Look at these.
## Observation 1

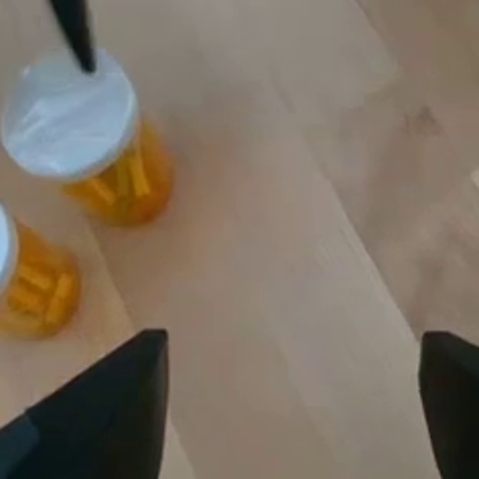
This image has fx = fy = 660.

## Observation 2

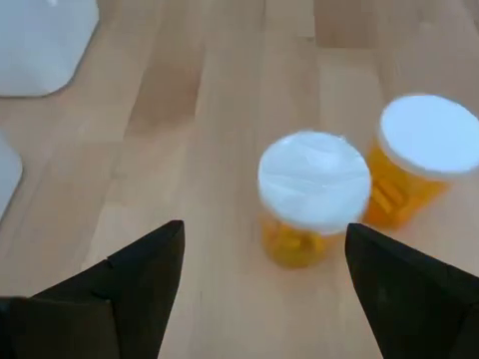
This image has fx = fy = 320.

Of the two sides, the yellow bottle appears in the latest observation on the right.
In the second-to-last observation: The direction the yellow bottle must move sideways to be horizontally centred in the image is right.
